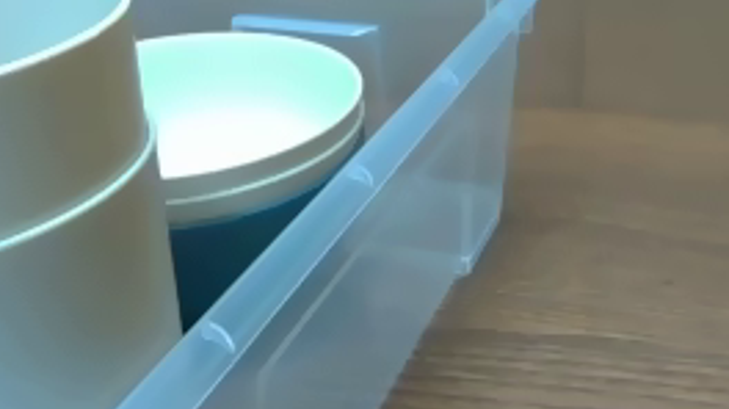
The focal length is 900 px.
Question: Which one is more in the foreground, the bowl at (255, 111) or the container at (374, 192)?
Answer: the container

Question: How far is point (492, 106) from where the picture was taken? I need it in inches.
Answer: about 16.4 inches

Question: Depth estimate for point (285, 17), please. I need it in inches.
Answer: about 20.4 inches

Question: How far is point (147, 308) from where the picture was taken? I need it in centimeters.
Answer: about 20.0 centimeters

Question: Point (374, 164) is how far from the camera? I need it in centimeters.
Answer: about 27.8 centimeters

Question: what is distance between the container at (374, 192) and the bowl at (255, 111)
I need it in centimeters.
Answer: about 22.7 centimeters

